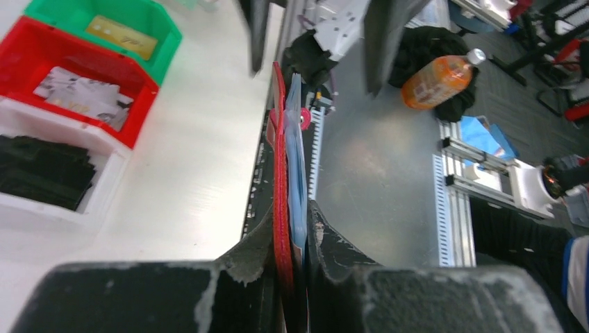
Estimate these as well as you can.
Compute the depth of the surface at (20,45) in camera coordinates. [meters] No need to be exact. 0.40 meters
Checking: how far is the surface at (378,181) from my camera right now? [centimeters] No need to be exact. 68 centimeters
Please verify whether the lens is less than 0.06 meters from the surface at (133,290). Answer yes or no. yes
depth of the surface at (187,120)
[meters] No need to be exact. 0.53 meters
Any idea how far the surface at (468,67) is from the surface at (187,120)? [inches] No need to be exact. 25 inches
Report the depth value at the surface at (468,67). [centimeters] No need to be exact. 70 centimeters
